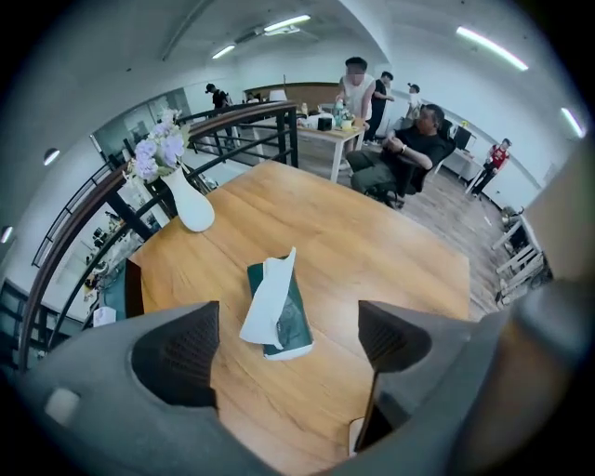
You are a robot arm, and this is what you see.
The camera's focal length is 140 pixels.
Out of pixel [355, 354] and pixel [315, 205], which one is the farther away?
Pixel [315, 205]
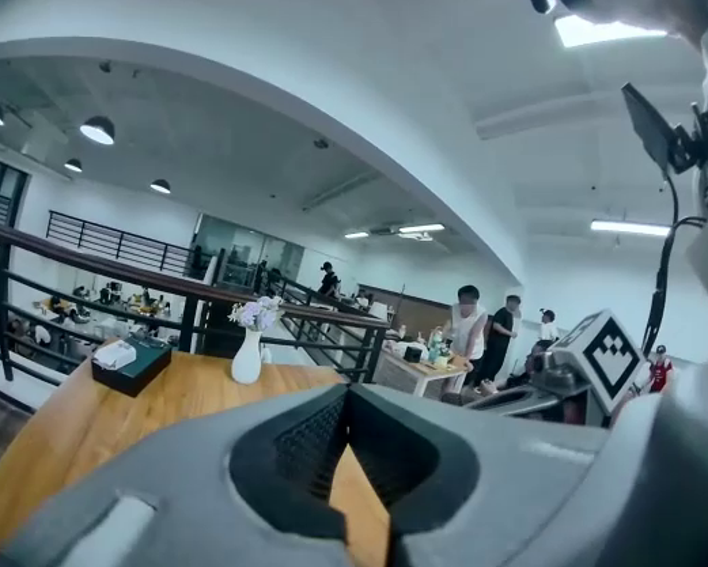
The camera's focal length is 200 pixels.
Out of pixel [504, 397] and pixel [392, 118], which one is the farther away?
Pixel [392, 118]
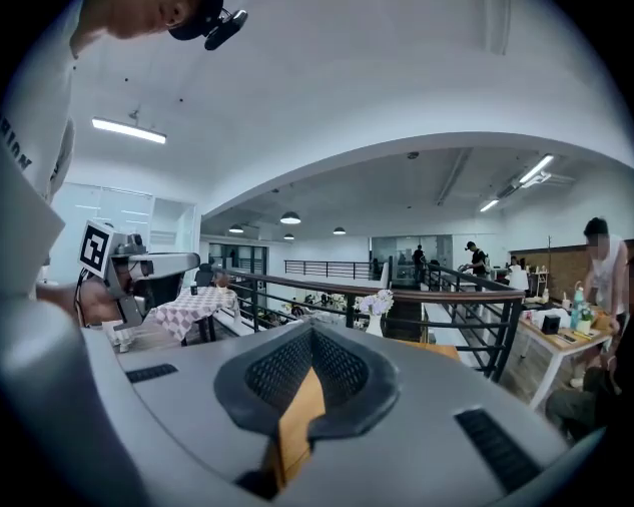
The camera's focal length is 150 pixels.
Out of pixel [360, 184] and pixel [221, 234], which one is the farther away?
Pixel [221, 234]
